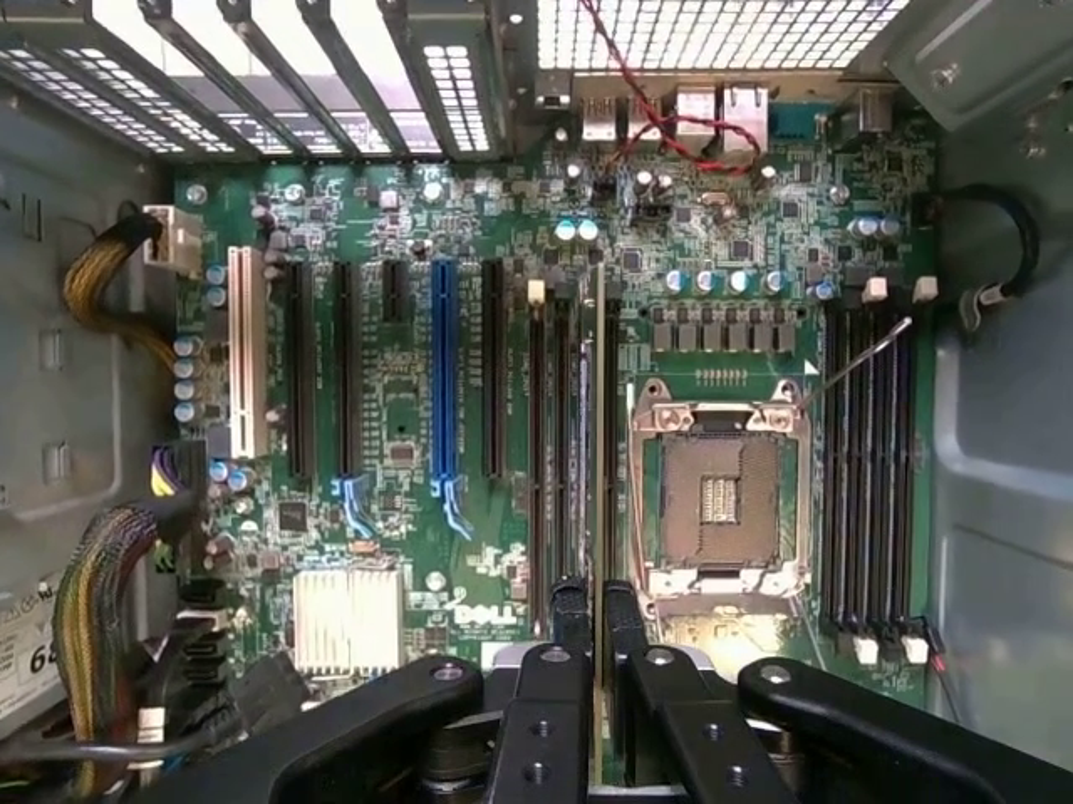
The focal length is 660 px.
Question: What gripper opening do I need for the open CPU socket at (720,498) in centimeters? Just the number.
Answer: 7.6

